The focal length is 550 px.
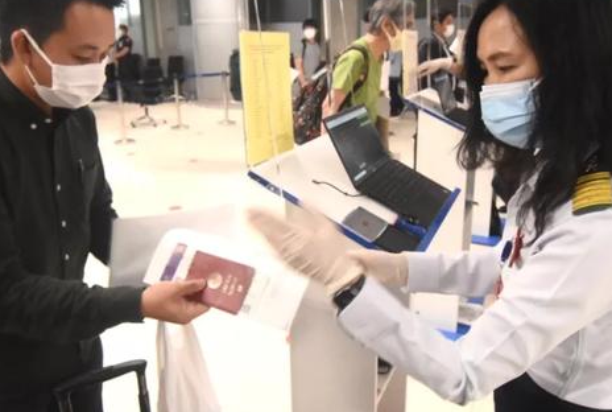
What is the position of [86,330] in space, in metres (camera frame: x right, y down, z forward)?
(-0.40, 0.23, 1.00)

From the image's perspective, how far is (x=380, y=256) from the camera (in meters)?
1.20

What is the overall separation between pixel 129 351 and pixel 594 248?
2.28m

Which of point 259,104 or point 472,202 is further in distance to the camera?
point 472,202

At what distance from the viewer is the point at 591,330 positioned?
881 millimetres

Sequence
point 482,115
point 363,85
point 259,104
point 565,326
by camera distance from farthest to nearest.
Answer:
point 363,85 → point 259,104 → point 482,115 → point 565,326

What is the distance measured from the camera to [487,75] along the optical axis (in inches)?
45.9

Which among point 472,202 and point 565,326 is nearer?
point 565,326

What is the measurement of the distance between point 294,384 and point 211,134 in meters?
7.02

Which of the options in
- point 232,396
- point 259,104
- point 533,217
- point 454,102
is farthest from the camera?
point 454,102

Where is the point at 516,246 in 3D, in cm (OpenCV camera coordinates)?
(37, 7, 100)

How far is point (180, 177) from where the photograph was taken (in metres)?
5.72

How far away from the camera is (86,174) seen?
4.03ft

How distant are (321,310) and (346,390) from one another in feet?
0.68

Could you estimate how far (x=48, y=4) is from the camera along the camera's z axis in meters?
1.00

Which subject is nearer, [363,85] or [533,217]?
[533,217]

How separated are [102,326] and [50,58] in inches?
20.6

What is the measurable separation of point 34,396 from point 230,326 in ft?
5.44

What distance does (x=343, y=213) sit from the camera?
1419mm

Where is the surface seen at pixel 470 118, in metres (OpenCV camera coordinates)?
(0.36, -0.19, 1.24)

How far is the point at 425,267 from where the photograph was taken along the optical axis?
1.23 m

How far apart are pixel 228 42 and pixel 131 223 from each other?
428 inches

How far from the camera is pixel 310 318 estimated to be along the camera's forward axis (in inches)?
52.0
